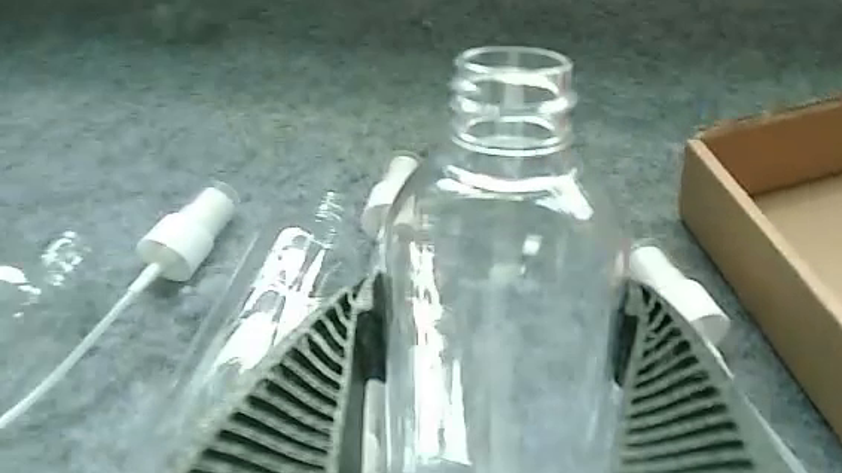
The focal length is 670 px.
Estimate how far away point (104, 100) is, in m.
0.361
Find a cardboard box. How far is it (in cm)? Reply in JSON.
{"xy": [818, 204], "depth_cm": 28.2}
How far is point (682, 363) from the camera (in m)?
0.100
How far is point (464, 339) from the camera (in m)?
0.107
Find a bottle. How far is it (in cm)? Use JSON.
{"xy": [508, 255], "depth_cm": 10.2}
